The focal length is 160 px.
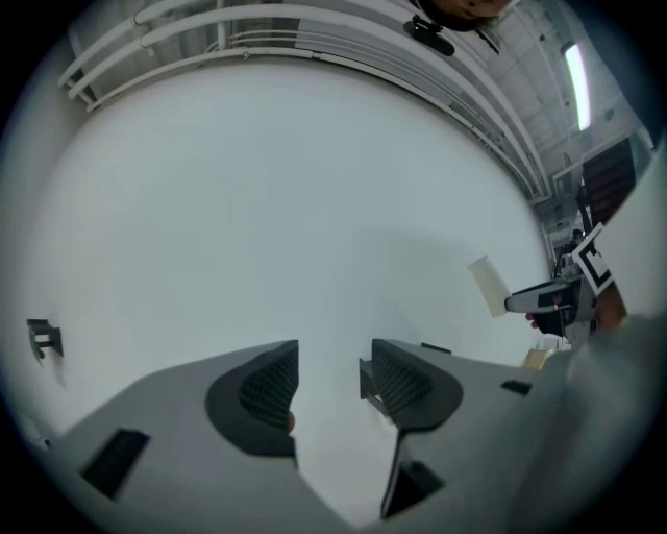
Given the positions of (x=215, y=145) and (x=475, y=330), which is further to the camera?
(x=475, y=330)

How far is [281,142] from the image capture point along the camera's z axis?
0.33 meters

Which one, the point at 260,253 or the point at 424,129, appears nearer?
the point at 260,253

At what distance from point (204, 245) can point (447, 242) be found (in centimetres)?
61.5

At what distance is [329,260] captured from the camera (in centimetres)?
30.5

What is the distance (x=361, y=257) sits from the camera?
0.33 metres

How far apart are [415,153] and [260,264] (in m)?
0.64

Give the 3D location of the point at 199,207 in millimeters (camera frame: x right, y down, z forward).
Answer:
(-277, -115, 249)

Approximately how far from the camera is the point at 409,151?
0.47 meters

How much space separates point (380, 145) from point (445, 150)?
18.41 inches

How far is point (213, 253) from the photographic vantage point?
0.24 metres

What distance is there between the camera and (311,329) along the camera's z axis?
0.27m

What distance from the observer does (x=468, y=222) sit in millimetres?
489

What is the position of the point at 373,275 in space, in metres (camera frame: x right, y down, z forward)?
(0.080, 0.027, 0.324)

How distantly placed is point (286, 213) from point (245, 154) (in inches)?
7.75

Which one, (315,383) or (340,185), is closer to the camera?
(315,383)

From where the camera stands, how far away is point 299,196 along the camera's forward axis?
0.32m
